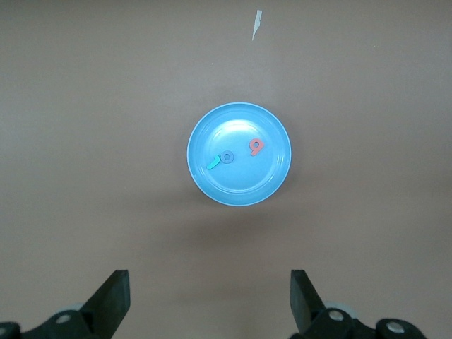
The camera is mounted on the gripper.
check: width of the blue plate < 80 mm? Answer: nope
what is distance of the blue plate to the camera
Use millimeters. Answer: roughly 541 mm
